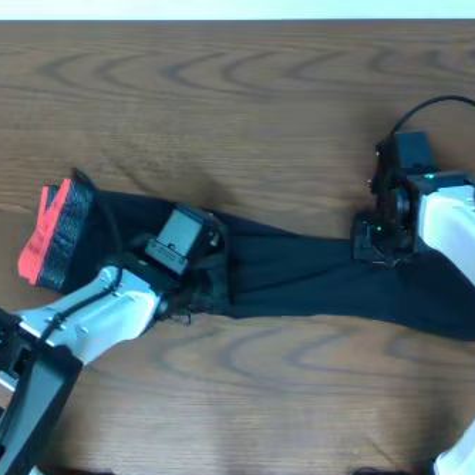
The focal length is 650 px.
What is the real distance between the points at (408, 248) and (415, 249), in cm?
5.5
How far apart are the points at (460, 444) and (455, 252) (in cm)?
19.1
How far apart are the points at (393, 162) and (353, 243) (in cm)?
12.8
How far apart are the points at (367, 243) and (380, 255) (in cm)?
2.2
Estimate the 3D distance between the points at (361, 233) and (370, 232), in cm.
1.1
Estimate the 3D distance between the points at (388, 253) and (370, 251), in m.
0.025
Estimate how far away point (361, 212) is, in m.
0.858
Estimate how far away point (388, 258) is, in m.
0.843
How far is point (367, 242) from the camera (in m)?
0.848
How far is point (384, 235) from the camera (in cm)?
80.4
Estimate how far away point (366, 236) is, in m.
0.850
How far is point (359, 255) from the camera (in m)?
0.845
